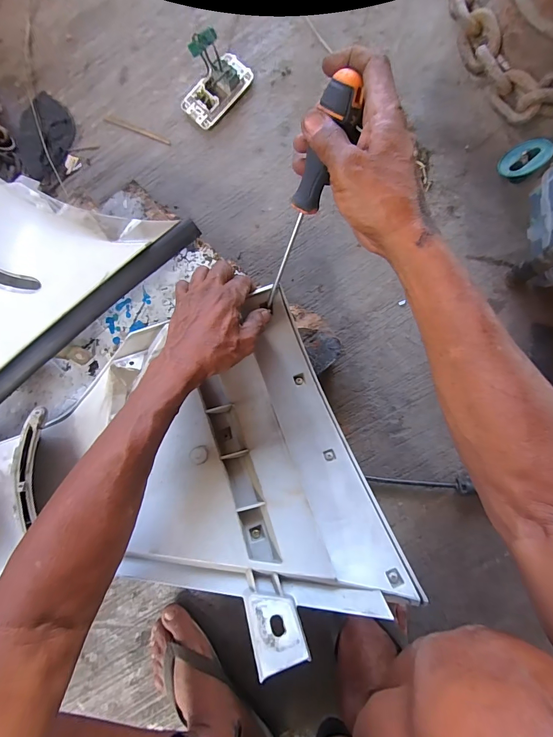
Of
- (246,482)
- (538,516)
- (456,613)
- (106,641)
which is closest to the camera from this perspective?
(538,516)

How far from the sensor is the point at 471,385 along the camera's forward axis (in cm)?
25.7

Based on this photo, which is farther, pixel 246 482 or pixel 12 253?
pixel 12 253

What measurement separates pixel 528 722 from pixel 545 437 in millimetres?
158

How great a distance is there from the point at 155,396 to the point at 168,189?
0.394 meters

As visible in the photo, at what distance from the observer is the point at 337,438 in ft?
1.401

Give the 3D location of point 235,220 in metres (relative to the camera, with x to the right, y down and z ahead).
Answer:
(-0.064, -0.232, 0.538)

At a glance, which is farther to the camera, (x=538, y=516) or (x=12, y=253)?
(x=12, y=253)

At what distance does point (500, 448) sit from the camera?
0.252 metres

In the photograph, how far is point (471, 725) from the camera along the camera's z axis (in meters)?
0.146

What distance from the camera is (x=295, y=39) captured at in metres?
0.521

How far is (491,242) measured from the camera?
1.560 feet

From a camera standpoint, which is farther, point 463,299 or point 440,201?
point 440,201

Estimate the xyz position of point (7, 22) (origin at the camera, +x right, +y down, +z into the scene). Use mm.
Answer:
(-455, -587, 582)

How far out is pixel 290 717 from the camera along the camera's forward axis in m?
0.495

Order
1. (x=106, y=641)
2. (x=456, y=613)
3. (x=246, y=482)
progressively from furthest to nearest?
1. (x=106, y=641)
2. (x=456, y=613)
3. (x=246, y=482)

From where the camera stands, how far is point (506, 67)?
1.403 ft

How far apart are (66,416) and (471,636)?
0.492 meters

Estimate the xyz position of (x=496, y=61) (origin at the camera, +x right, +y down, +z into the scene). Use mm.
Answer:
(266, -372, 416)

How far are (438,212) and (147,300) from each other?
439mm

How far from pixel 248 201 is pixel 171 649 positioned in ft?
2.191

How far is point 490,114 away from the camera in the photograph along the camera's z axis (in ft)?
1.476

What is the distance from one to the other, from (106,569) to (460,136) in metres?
0.647
